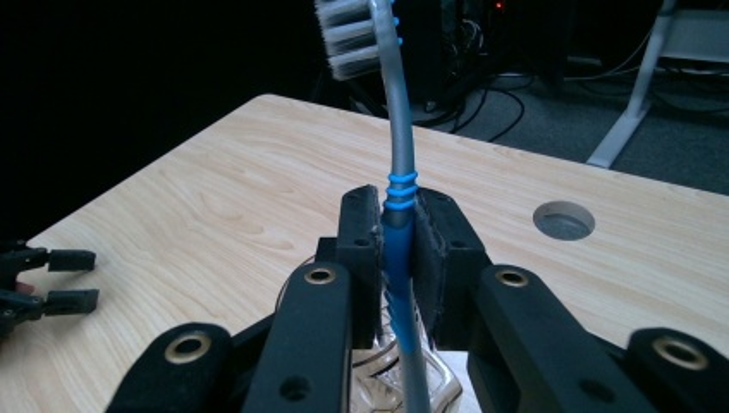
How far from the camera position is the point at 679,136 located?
4.373 feet

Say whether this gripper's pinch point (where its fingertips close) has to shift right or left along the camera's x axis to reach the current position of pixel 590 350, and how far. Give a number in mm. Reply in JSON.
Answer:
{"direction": "right", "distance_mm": 24}

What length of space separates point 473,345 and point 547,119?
169.6cm

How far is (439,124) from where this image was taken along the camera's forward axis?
1.67 m

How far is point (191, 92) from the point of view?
3.424 feet

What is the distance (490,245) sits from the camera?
1.084ft

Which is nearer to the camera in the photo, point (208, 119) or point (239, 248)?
point (239, 248)

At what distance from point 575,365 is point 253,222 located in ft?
1.31

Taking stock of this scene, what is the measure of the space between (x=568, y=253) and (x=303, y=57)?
1276 mm

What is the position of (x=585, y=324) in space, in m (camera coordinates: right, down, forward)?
(0.157, 0.084, 0.262)

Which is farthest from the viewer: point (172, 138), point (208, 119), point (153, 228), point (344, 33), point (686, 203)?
point (208, 119)

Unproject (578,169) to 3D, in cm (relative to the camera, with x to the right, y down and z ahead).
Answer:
(21.8, -3.7, 37.7)

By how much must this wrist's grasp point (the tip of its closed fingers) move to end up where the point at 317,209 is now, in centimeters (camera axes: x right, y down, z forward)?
(-6.0, -0.3, 30.2)

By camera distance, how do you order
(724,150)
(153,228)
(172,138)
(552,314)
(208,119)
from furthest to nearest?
1. (724,150)
2. (208,119)
3. (172,138)
4. (153,228)
5. (552,314)

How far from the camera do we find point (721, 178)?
45.82 inches

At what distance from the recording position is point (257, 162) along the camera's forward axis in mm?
512

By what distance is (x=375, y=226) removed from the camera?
0.09 meters

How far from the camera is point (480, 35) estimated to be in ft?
5.73

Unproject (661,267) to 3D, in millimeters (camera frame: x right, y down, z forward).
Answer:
(226, 47, 282)

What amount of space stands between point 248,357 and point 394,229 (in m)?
0.04

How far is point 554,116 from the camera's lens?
1.56 m

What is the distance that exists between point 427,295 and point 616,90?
76.35 inches

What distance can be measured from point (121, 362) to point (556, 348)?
373 millimetres

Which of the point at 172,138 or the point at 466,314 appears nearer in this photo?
the point at 466,314

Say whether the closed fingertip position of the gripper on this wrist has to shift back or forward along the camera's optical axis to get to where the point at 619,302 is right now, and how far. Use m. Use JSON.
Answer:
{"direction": "forward", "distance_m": 0.157}

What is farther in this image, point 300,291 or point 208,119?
point 208,119

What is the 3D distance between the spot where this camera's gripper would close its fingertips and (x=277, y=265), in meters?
0.27
